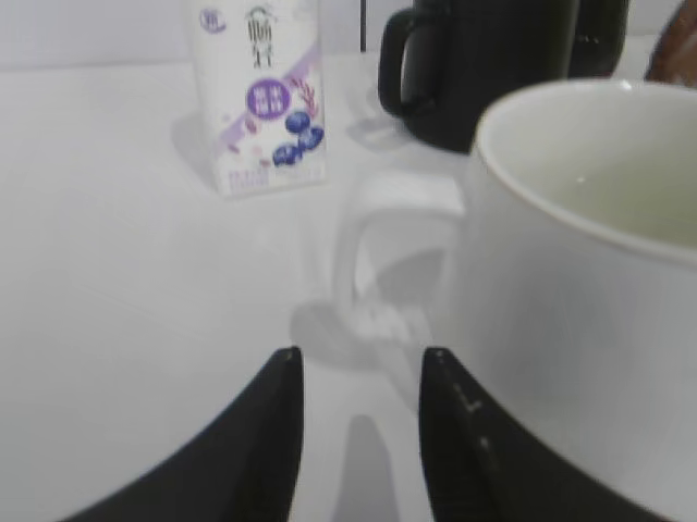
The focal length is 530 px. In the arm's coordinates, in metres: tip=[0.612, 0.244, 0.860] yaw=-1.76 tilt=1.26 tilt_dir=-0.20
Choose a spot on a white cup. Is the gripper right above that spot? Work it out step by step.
White cup: pixel (588, 272)
Going straight down, the gripper lands at: (356, 485)
Error right in the image ≈ 0.039 m
Error up in the image ≈ 0.000 m
Image right, in the arm's axes = (cos(yaw), sin(yaw)) = (cos(-1.76), sin(-1.76)) = (-0.188, -0.982)
Image up, in the arm's axes = (-sin(yaw), cos(yaw)) = (0.982, -0.188)
Move = error right * image right + error up * image up = 0.039 * (-0.188, -0.982) + 0.000 * (0.982, -0.188) = (-0.007, -0.038) m
New position = tip + move = (0.612, 0.244) + (-0.007, -0.038) = (0.605, 0.206) m
Distance to move = sqrt((-0.007)^2 + (-0.038)^2) = 0.039 m
Lined up (within 0.02 m)? 0.039 >= 0.02, so no
